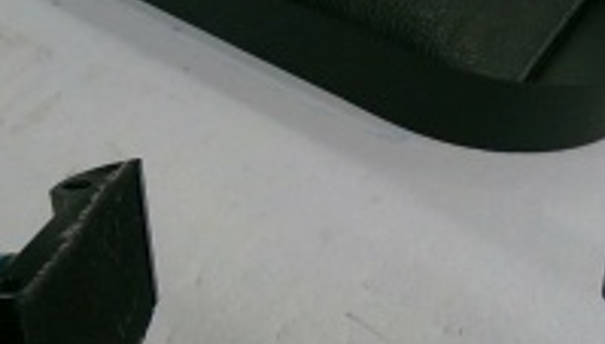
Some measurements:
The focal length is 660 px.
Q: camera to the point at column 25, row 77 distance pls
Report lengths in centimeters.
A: about 23.7 centimeters
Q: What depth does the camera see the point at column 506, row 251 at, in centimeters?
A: about 19.5 centimeters
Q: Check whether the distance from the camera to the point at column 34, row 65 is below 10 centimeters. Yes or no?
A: no
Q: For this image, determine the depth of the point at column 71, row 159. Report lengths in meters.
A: about 0.212 meters
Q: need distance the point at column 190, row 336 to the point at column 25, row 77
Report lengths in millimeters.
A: about 120 millimeters
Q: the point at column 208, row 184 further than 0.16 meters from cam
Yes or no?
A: yes
